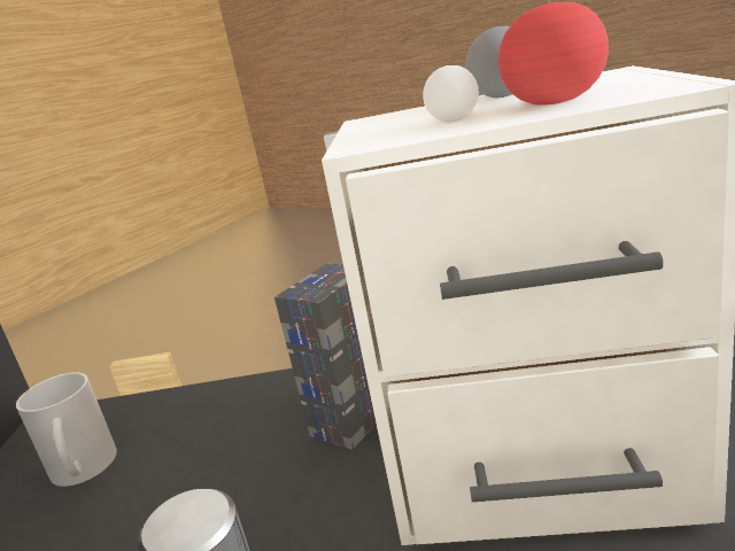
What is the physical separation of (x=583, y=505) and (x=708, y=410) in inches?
4.69

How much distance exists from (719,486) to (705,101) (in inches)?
11.81

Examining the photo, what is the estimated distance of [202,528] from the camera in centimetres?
42.3

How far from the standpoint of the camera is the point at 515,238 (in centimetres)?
39.7

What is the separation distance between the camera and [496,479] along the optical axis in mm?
474

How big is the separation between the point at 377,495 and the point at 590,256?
32.3 centimetres

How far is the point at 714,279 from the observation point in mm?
402

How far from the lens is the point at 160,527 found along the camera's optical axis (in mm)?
431

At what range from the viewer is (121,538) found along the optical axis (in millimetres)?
582

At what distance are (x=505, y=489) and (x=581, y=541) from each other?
0.378 ft

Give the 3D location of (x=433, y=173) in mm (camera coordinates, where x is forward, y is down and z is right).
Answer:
(383, -66, 42)

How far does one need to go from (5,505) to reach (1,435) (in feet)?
0.512

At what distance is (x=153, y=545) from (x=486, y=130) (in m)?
0.369

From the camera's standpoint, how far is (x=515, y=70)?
40.6 centimetres

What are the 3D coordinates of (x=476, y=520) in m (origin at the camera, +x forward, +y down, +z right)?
(0.491, 0.201, 0.089)

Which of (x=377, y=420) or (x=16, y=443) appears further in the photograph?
(x=16, y=443)

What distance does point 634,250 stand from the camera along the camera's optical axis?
377mm

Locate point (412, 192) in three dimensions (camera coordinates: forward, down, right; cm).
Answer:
(38.8, -5.5, 2.9)

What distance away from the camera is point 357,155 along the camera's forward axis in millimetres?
393
